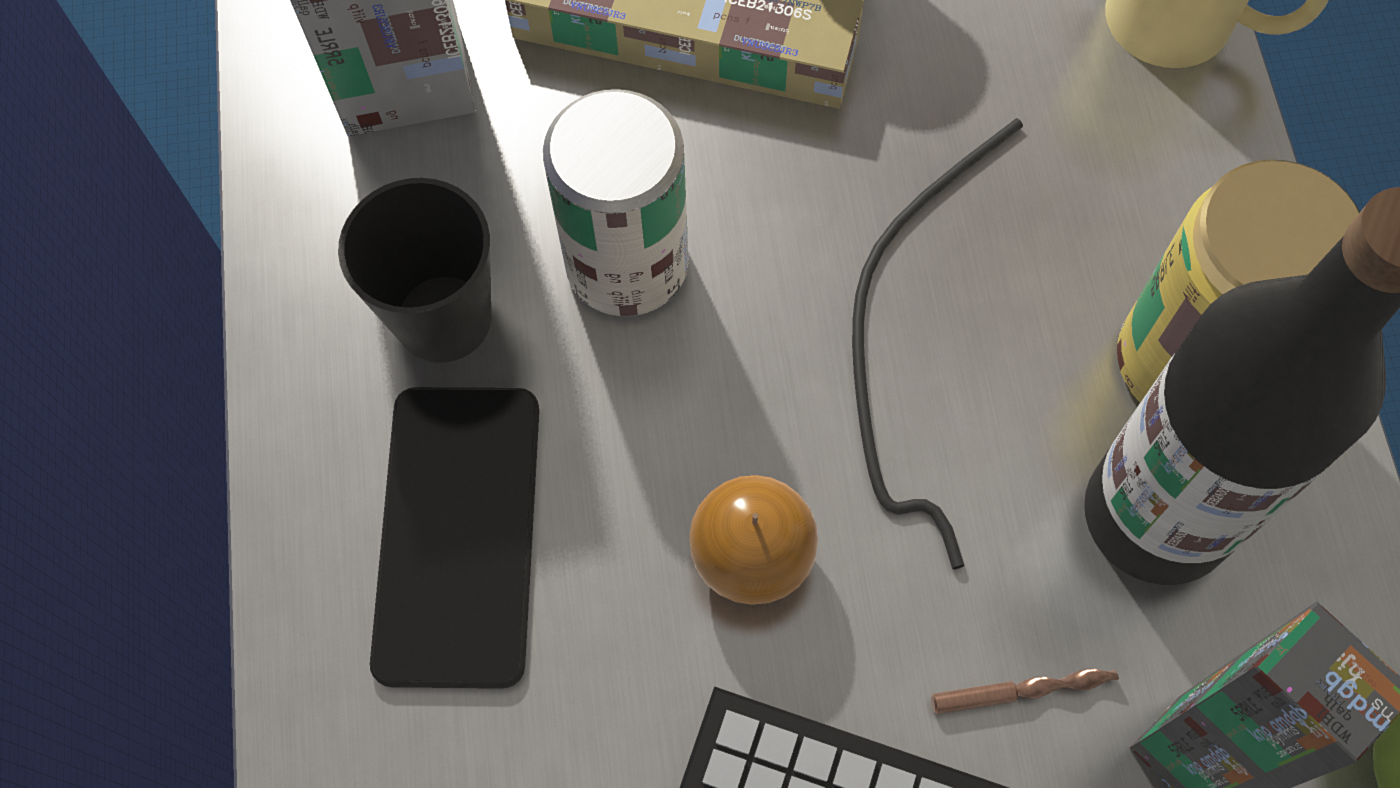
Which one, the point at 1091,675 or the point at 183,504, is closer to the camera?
the point at 1091,675

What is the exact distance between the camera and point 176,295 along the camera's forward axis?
129.3 cm

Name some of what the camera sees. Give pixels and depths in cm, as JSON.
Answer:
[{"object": "bottle", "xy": [1251, 408], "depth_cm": 58.0}]

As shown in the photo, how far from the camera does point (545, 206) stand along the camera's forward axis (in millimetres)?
843

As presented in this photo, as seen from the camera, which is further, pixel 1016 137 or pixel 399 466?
pixel 1016 137

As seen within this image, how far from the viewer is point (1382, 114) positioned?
172.0cm

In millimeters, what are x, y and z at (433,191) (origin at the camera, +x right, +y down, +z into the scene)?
(-131, -99, 757)

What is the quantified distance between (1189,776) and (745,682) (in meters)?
0.207

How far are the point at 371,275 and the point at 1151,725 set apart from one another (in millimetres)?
438

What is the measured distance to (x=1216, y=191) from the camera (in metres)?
0.676

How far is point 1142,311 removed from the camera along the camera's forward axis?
29.62 inches

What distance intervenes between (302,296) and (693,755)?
0.322 metres

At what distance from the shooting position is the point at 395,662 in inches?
29.22

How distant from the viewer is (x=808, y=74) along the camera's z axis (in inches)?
33.08

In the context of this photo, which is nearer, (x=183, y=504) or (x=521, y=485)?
(x=521, y=485)

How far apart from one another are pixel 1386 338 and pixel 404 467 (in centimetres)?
121.2

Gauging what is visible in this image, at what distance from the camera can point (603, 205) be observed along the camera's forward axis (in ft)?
2.319

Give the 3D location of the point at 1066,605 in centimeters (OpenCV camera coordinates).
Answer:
(18.0, 10.4, 75.7)
